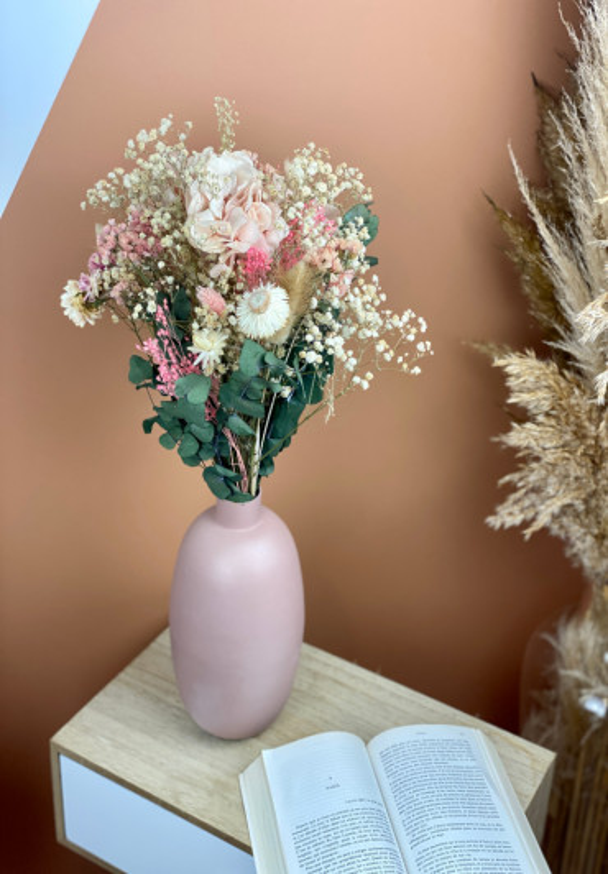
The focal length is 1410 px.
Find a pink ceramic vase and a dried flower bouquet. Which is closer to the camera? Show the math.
Pink ceramic vase: pixel (235, 618), depth: about 129.2 cm
Dried flower bouquet: pixel (239, 296), depth: about 114.9 cm
Compare the depths: 114.9 < 129.2
Closer to the camera: dried flower bouquet
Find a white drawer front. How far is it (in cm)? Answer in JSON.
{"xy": [138, 830], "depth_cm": 135.1}
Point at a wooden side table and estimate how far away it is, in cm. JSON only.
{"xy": [194, 774], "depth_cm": 133.5}
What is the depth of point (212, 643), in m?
1.306
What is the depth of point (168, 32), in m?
1.291
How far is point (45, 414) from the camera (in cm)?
141.2
